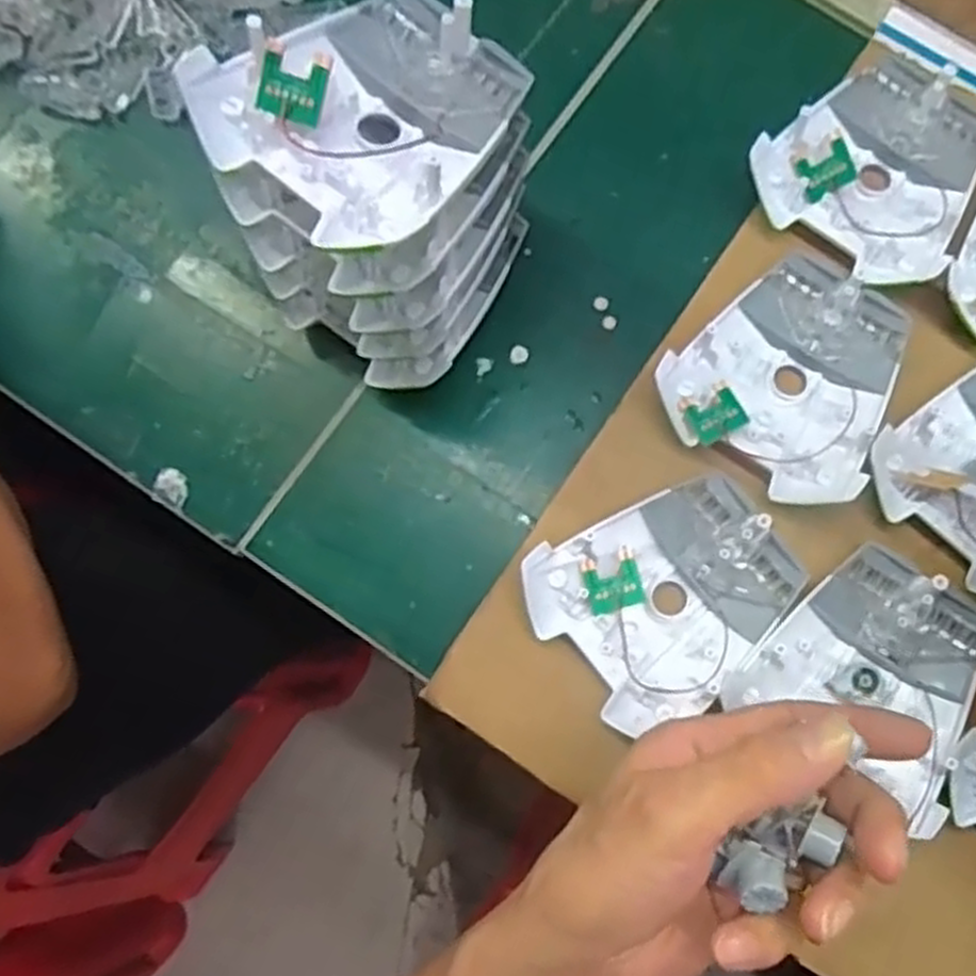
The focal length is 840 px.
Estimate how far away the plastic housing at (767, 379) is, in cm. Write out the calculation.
Edge pixels: (664, 356), (866, 486)
True span ≈ 11.1 cm
Span in the image = √((866 − 664)² + (486 − 356)²) = 240 px
Depth = focal length × true span / span in the image = 840 × 11.1 / 240 = 38.9 cm
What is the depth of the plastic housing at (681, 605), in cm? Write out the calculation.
Edge pixels: (536, 638), (777, 535)
True span ≈ 11.6 cm
Span in the image = √((777 − 536)² + (638 − 535)²) = 262 px
Depth = focal length × true span / span in the image = 840 × 11.6 / 262 = 37.2 cm
